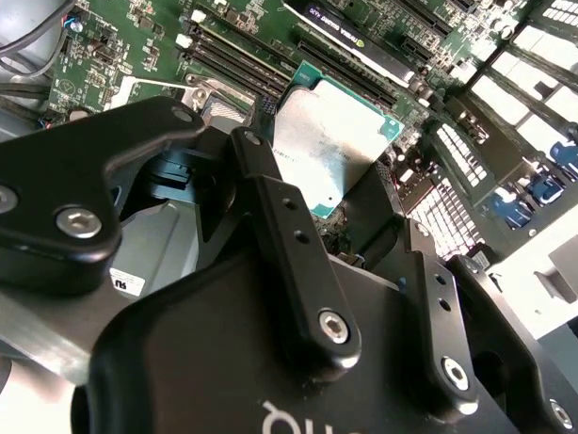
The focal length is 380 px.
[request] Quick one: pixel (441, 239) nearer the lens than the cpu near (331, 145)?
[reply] No
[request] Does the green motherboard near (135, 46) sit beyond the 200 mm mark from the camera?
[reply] Yes
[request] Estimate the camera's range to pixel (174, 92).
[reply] About 30.2 cm.
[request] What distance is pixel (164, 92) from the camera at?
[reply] Looks like 30.3 cm.
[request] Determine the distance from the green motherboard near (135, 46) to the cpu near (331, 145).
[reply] I'd say 21.4 cm.
